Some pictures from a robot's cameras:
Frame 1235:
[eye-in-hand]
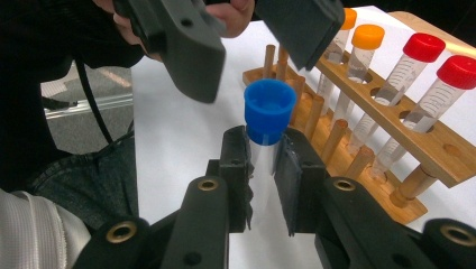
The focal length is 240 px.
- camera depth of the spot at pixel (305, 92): 30.6 cm.
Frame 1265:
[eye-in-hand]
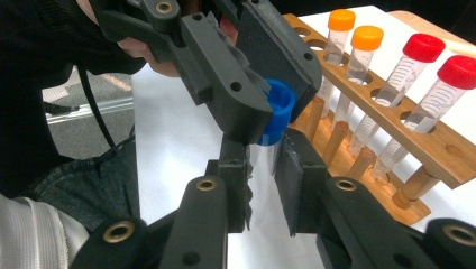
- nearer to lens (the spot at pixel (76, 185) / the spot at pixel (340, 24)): The spot at pixel (340, 24).
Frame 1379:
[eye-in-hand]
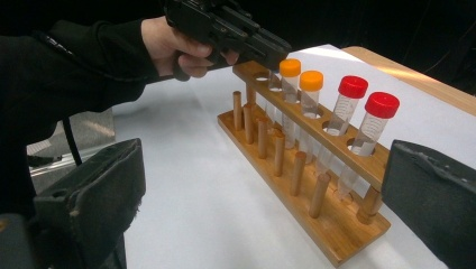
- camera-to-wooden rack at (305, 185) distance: 26.3 cm.
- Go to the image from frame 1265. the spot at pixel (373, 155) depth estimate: 17.2 cm.
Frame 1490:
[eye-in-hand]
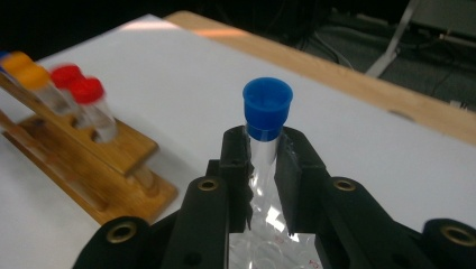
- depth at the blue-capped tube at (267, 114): 7.2 cm.
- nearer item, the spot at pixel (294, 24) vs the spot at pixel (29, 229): The spot at pixel (29, 229).
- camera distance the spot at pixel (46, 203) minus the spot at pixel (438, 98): -102.9 cm.
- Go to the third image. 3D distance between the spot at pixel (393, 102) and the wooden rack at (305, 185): 12.5 cm.
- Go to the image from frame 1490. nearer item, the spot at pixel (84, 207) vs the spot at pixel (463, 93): The spot at pixel (84, 207).
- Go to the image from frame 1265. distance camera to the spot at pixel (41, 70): 28.0 cm.
